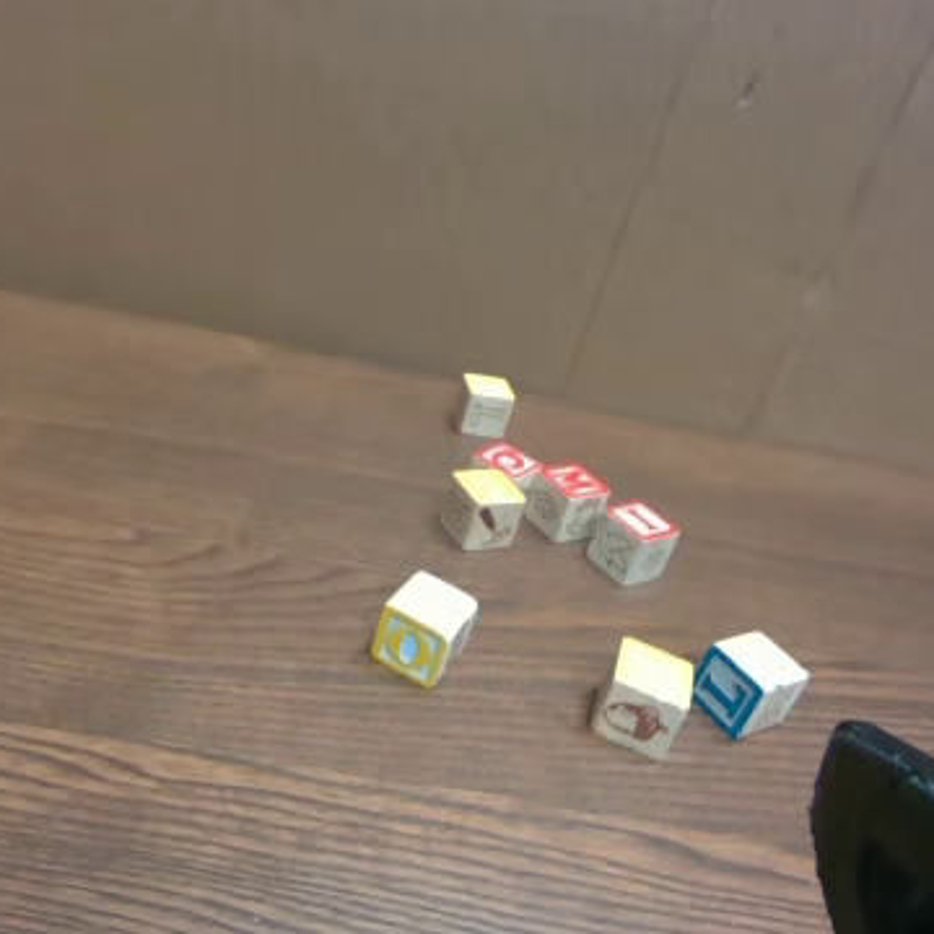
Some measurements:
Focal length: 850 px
Suppose the blue-lettered cream block at pixel (753, 678) is centered in the frame; which way should the camera turn to center the pale cream wooden cube at pixel (481, 509) instead, left or right? Answer in JSON.
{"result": "left"}

Splitting the picture with one vertical line so the blue-lettered cream block at pixel (753, 678) and the pale cream wooden cube at pixel (481, 509) land on different sides, which side gets the pale cream wooden cube at pixel (481, 509): left or right? Answer in JSON.
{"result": "left"}

Turn the image a quarter turn counterclockwise. Which of the blue-lettered cream block at pixel (753, 678) or the pale cream wooden cube at pixel (481, 509) would then be further right? Answer in JSON.
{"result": "the blue-lettered cream block"}

